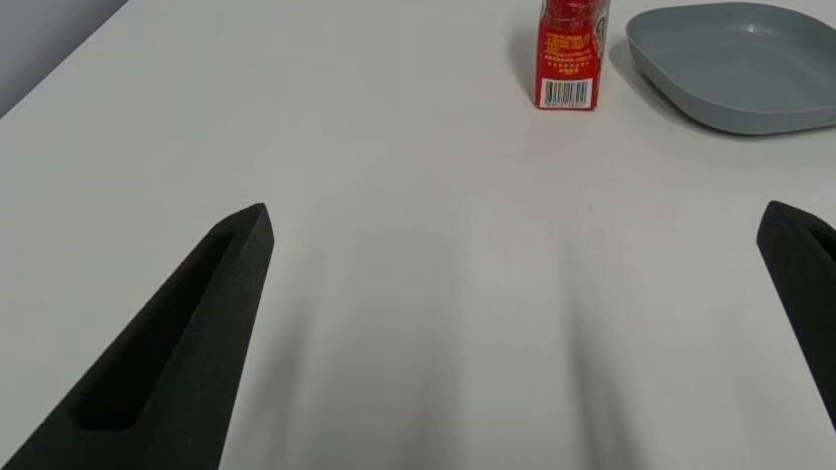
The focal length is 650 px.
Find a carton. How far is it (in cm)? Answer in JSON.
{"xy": [572, 12], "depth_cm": 32.0}
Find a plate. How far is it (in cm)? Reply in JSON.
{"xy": [756, 62], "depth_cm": 40.6}
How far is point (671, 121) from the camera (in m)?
0.357
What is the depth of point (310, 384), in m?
0.221
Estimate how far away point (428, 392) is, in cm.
21.9
